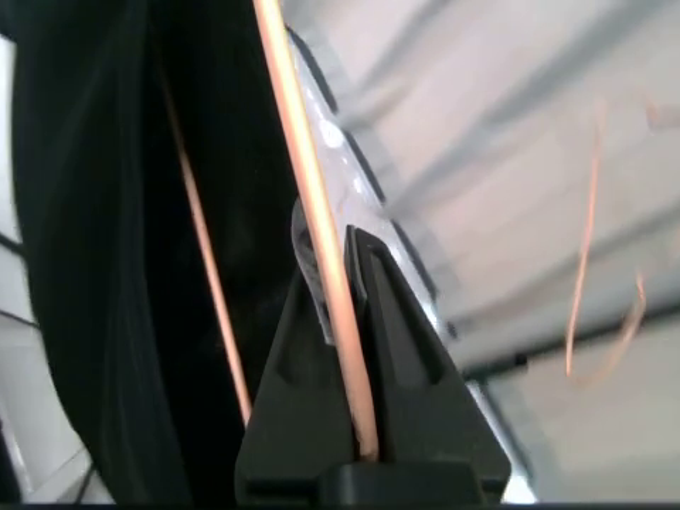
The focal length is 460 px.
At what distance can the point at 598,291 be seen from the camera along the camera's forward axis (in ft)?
4.050

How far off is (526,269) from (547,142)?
1.204 feet

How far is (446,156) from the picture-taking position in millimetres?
1490

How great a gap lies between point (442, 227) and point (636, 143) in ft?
1.990

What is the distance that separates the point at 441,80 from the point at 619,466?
1.231m

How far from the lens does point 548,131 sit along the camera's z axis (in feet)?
4.219

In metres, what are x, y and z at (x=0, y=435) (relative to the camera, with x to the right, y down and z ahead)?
(-0.504, 0.269, 0.637)

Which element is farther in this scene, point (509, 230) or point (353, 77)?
point (353, 77)

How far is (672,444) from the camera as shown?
1.221 m

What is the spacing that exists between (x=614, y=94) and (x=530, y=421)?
976mm

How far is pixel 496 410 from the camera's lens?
60.33 inches

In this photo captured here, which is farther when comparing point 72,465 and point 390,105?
point 390,105

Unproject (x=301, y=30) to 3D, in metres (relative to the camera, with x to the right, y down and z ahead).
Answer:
(-0.160, -0.906, 1.847)

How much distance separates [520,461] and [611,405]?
0.345m

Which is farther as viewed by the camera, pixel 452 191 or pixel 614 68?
pixel 452 191

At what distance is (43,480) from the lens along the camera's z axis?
639mm

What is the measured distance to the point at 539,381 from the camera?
4.757 ft

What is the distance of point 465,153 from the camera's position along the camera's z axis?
145.6 cm

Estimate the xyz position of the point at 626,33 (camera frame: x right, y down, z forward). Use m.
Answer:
(0.655, -0.509, 1.100)

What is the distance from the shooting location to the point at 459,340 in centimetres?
154.1

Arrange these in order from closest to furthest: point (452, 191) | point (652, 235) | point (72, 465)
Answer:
point (72, 465), point (652, 235), point (452, 191)

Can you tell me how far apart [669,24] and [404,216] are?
859 mm

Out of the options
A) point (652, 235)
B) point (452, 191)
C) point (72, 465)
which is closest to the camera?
point (72, 465)
